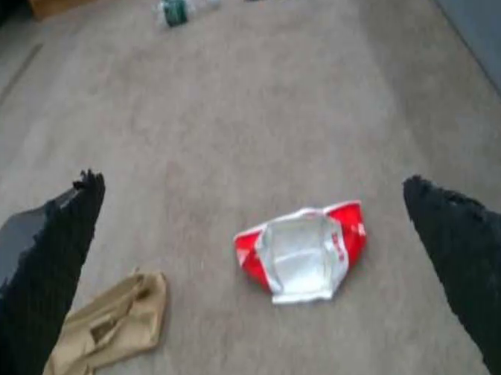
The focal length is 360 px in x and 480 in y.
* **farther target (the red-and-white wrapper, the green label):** The green label.
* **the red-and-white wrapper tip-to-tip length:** 143 millimetres.
